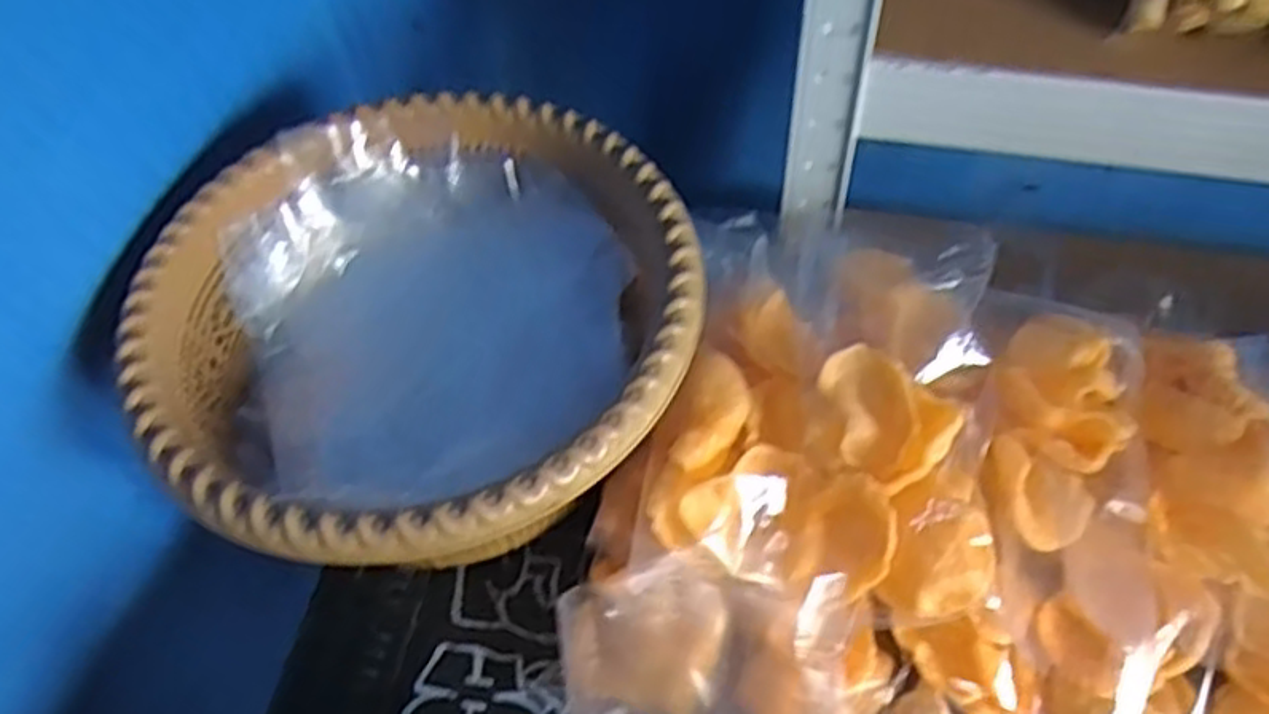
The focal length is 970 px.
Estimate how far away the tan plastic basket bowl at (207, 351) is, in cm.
47.9
